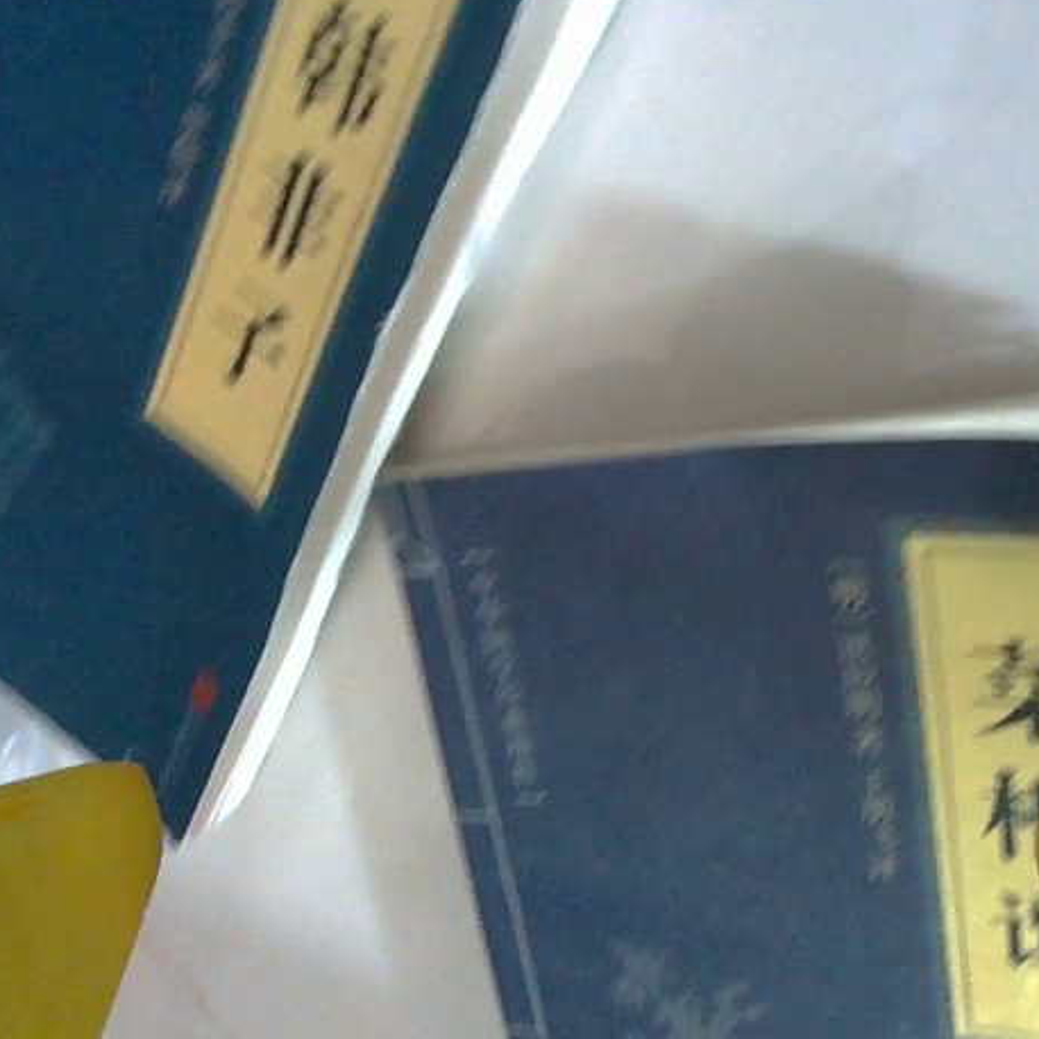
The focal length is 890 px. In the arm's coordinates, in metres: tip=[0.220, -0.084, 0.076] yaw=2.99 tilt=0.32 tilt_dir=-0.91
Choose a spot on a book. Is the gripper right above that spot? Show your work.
Book: pixel (765, 697)
Going straight down, the gripper lands at: (674, 631)
Error right in the image ≈ 0.016 m
Error up in the image ≈ -0.009 m
Image right, in the arm's axes = (cos(yaw), sin(yaw)) = (cos(2.99), sin(2.99)) = (-0.989, 0.151)
Image up, in the arm's axes = (-sin(yaw), cos(yaw)) = (-0.151, -0.989)
Move = error right × image right + error up × image up = 0.016 × (-0.989, 0.151) + (-0.009) × (-0.151, -0.989) = (-0.014, 0.011) m
Goal = tip + move = (0.220, -0.084) + (-0.014, 0.011) = (0.206, -0.073) m
Distance to move = √((-0.014)² + 0.011²) = 0.018 m
Lined up (within 0.02 m)? 0.018 < 0.02, so yes
